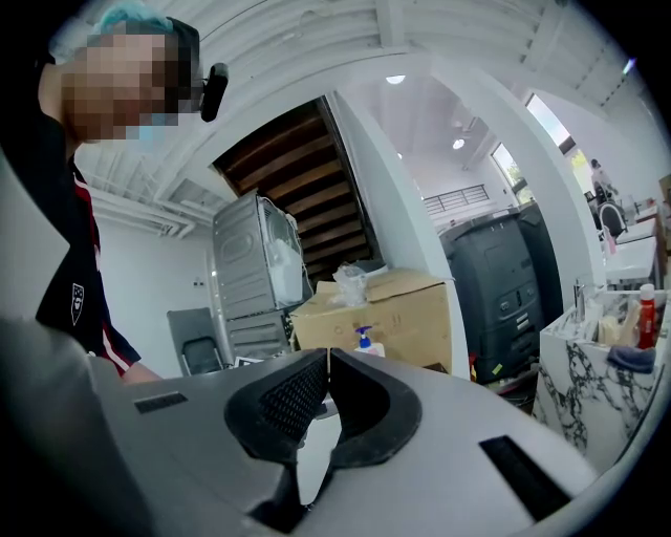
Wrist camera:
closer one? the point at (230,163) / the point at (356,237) the point at (230,163)
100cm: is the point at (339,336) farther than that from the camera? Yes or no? no
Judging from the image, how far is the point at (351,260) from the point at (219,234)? 186cm
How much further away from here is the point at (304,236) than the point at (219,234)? 122cm
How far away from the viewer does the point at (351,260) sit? 250cm
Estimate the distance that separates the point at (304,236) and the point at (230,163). 132cm
